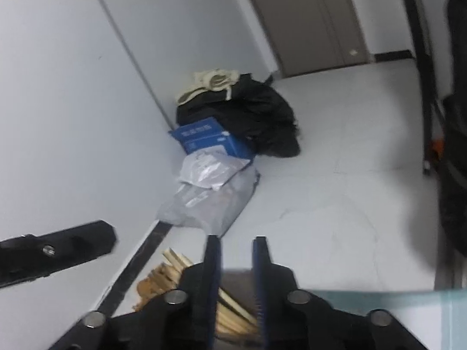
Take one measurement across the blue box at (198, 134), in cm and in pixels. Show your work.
Real span ≈ 34.6 cm
Edges: (170, 132), (239, 139)
Span in the image = √((239 - 170)² + (139 - 132)²) = 69 px
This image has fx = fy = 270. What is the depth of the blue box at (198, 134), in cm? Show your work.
Distance from the camera = focal length · real span / span in the image = 270 · 34.6 / 69 = 135.4 cm
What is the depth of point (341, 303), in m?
0.284
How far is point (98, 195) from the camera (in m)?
0.987
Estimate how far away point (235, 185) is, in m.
1.164
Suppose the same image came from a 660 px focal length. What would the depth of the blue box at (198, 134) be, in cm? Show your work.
Distance from the camera = focal length · real span / span in the image = 660 · 34.6 / 69 = 331.0 cm
